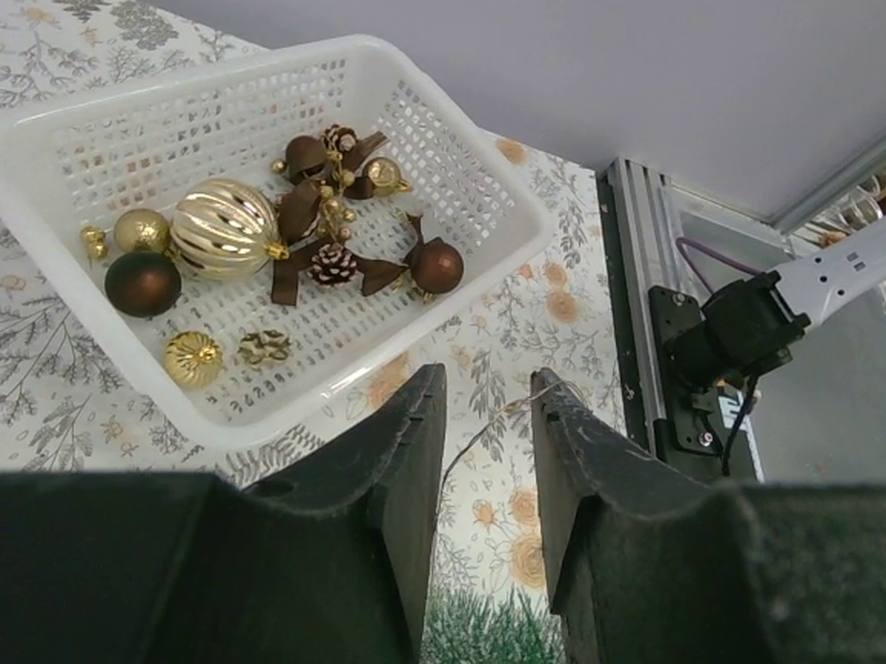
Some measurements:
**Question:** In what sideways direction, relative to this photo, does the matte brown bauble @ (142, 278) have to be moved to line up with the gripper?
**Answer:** right

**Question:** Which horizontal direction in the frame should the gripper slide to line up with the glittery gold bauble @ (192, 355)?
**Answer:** left

